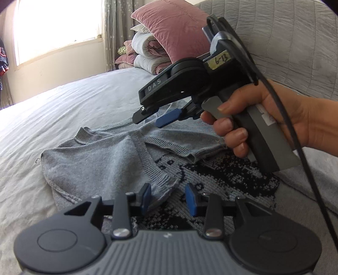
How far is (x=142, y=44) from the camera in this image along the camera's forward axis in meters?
0.79

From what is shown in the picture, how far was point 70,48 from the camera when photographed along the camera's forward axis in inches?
62.05

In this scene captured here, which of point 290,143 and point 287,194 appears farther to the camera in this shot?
point 287,194

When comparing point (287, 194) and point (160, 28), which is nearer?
point (287, 194)

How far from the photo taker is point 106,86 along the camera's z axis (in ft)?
2.25

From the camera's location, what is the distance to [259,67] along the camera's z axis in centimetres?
72.2

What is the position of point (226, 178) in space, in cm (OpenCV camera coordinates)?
(7.2, 3.6, 18.2)

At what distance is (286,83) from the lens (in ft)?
1.98

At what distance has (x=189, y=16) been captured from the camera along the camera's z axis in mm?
625

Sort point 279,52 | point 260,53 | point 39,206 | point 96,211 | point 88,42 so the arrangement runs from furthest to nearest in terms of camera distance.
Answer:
point 88,42
point 260,53
point 279,52
point 39,206
point 96,211

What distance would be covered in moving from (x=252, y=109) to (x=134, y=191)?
0.513ft

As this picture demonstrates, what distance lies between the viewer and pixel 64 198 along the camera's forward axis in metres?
0.14

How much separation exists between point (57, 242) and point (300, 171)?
10.58 inches

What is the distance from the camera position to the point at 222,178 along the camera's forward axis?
181 millimetres

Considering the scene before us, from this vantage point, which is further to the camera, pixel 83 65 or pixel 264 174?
pixel 83 65

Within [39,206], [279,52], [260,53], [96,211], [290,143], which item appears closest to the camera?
[96,211]

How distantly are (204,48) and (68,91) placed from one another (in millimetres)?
777

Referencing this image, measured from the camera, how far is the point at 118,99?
48.2 cm

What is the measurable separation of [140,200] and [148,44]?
0.94 meters

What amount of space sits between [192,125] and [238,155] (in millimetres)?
136

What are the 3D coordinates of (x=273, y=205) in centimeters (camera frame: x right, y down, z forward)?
(12.1, 6.4, 14.1)

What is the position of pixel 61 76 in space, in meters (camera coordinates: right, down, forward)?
(-1.497, -1.028, 1.681)

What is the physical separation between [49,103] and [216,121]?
2.490 feet
